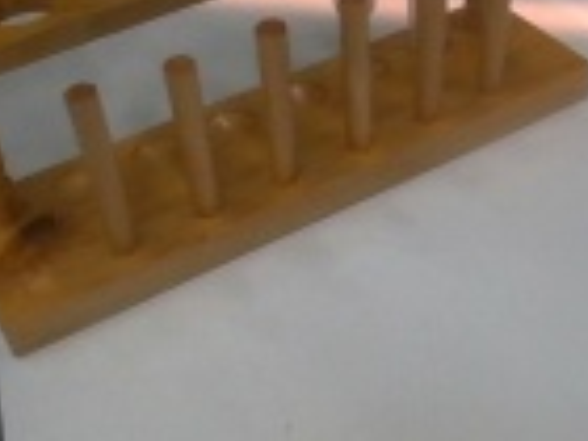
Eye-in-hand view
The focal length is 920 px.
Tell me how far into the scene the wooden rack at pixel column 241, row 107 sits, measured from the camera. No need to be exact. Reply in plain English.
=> Relative to the camera, the wooden rack at pixel column 241, row 107 sits at a depth of 35 cm.
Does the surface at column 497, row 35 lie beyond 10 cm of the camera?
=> yes
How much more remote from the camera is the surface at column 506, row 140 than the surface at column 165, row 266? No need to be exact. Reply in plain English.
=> Along the optical axis, the surface at column 506, row 140 is offset behind the surface at column 165, row 266 by 5 cm.
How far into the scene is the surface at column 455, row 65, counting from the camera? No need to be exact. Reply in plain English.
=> By my estimate, the surface at column 455, row 65 is 36 cm from the camera.
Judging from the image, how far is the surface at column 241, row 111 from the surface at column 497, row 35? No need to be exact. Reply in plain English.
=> The straight-line distance between the surface at column 241, row 111 and the surface at column 497, row 35 is 10 cm.
